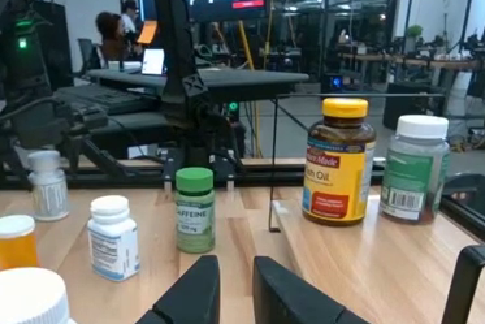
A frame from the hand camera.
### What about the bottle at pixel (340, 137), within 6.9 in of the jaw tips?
No.

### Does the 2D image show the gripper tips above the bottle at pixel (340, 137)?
No.

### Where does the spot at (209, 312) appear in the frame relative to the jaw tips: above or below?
Below.

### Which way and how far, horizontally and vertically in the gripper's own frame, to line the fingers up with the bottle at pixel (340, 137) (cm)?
Right 13.6 cm / down 4.0 cm.

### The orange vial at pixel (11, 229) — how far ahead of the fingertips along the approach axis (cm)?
29.3 cm.

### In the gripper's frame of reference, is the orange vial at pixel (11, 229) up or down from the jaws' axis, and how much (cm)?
Down 12.4 cm.

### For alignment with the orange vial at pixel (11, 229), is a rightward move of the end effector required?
No.

